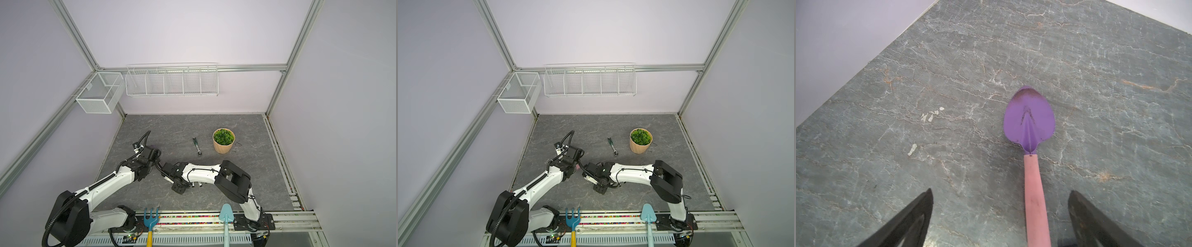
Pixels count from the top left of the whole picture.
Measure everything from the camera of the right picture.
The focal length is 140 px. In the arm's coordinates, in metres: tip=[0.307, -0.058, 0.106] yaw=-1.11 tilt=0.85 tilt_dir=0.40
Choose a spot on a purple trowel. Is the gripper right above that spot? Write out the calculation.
Purple trowel: pixel (1029, 119)
Where the gripper would land: (990, 190)
Gap right in the picture ≈ 0.051 m
Gap up in the picture ≈ 0.085 m
Picture right, in the arm's axes = (cos(yaw), sin(yaw)) = (cos(-1.11), sin(-1.11)) = (0.445, -0.896)
Picture up, in the arm's axes = (-sin(yaw), cos(yaw)) = (0.896, 0.445)
Move = gap right × picture right + gap up × picture up = 0.051 × (0.445, -0.896) + 0.085 × (0.896, 0.445) = (0.099, -0.008) m
New position = tip + move = (0.307, -0.058) + (0.099, -0.008) = (0.406, -0.066) m
Length of the move = √(0.099² + (-0.008)²) = 0.099 m
Lined up (within 0.02 m)? 0.099 ≥ 0.02, so no
